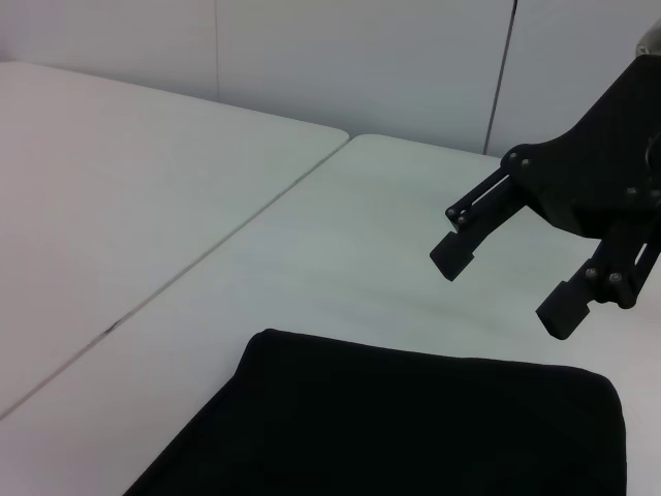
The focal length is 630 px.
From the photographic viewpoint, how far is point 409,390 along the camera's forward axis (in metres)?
0.395

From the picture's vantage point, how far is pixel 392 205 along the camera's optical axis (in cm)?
63.9

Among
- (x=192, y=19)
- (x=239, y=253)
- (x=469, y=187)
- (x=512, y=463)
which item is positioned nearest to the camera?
(x=512, y=463)

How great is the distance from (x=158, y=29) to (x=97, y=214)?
417mm

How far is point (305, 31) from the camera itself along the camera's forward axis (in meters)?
0.813

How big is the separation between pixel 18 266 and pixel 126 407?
19.1 cm

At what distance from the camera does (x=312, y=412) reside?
1.234 ft

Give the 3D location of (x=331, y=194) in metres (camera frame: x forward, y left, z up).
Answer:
(0.652, -0.008, 0.059)

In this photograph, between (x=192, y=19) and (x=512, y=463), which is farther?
(x=192, y=19)

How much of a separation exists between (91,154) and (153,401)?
404mm

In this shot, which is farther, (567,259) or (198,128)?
(198,128)

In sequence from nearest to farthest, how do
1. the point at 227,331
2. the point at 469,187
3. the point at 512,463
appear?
the point at 512,463 → the point at 227,331 → the point at 469,187

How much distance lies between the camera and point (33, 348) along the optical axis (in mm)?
417

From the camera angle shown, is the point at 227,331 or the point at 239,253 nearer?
the point at 227,331

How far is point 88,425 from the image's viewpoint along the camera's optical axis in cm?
36.3

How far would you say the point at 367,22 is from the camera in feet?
2.550

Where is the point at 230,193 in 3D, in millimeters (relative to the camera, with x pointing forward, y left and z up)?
(640, 94, 59)

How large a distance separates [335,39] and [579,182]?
556mm

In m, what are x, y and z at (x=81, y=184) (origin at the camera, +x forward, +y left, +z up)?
(0.633, 0.242, 0.068)

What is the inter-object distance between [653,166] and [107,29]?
2.716 ft

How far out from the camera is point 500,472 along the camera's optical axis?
13.50 inches

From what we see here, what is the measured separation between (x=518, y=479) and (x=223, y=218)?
0.356 meters

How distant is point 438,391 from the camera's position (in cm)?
39.4
